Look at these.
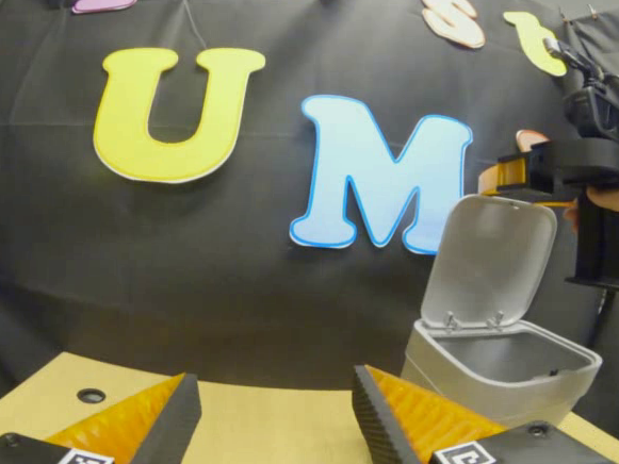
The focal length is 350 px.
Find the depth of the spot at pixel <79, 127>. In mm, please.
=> 571 millimeters.
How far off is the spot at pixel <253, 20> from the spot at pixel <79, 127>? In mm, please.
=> 472 millimeters.
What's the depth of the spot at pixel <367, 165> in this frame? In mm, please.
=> 672 millimeters.
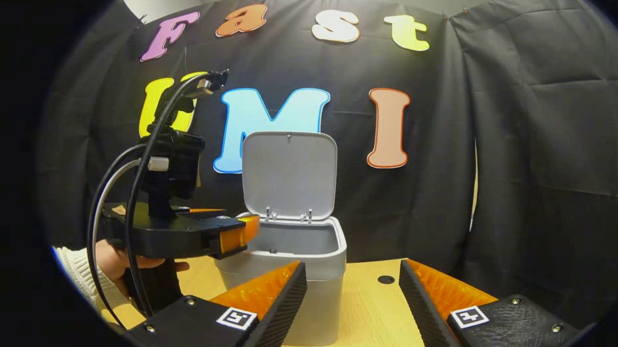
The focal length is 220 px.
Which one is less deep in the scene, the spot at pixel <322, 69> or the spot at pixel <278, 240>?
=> The spot at pixel <278, 240>.
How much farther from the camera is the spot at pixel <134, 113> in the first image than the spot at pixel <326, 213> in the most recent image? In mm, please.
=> 155 millimeters.
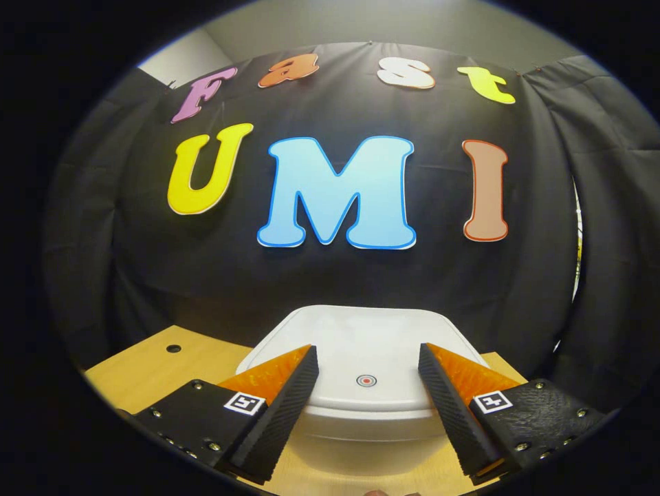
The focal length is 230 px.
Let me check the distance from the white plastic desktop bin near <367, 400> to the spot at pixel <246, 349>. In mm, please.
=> 585 millimeters.
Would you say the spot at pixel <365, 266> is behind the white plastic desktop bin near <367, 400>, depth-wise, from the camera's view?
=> Yes.
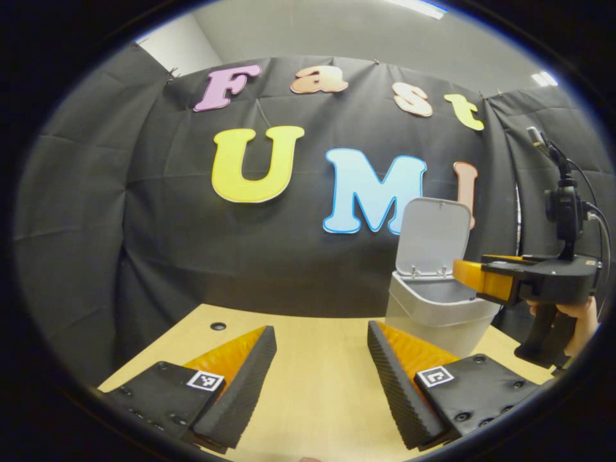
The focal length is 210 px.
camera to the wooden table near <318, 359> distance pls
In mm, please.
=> 472 millimeters.
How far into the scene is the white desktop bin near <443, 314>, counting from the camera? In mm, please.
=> 257 millimeters.
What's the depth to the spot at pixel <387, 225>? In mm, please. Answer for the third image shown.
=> 433 millimeters.
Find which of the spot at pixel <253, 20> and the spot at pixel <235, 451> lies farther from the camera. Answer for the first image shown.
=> The spot at pixel <253, 20>.
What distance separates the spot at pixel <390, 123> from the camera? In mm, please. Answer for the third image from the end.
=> 633 millimeters.
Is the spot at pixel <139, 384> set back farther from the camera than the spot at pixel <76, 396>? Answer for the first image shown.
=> Yes.
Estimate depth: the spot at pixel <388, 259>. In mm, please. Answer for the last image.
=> 708 millimeters.
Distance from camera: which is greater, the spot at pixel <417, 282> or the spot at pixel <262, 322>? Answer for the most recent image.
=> The spot at pixel <262, 322>.
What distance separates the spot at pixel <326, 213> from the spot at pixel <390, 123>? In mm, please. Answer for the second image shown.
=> 413 millimeters.
